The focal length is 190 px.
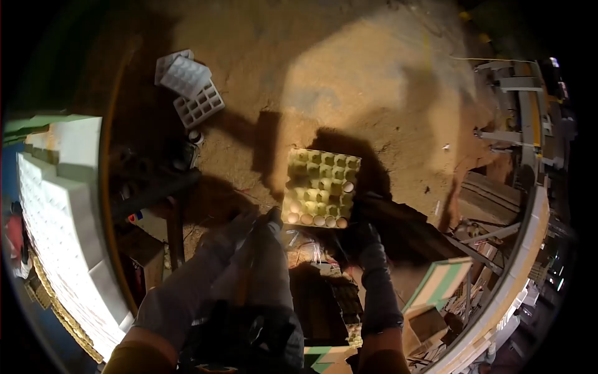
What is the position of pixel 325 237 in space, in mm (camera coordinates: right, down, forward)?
(193, 299, 1039)

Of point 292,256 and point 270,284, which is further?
point 292,256

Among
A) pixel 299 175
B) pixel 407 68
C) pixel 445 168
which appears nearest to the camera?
pixel 299 175

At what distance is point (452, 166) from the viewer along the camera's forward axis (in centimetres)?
104.0

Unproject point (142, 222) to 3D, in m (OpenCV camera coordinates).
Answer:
(-1.059, 0.277, 1.043)

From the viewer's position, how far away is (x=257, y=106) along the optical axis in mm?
956

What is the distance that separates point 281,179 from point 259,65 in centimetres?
66.7

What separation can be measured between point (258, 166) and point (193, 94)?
21.00 inches

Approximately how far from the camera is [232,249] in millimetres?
388

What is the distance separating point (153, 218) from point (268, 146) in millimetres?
920

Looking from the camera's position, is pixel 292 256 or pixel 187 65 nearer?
pixel 187 65

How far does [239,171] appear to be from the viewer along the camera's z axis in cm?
102.6

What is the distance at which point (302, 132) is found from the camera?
0.983 m

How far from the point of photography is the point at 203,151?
98.7cm

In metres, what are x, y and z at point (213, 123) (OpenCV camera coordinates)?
(-0.424, -0.332, 0.961)

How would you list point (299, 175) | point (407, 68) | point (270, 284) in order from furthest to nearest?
point (407, 68), point (299, 175), point (270, 284)

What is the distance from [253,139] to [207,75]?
0.446m

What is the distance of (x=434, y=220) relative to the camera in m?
1.119

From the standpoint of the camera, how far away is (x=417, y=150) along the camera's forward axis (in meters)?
1.013

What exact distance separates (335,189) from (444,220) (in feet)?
3.733

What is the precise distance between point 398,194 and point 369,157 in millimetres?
298

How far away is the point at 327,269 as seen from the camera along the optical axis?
111.9 cm

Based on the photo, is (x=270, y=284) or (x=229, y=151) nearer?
(x=270, y=284)
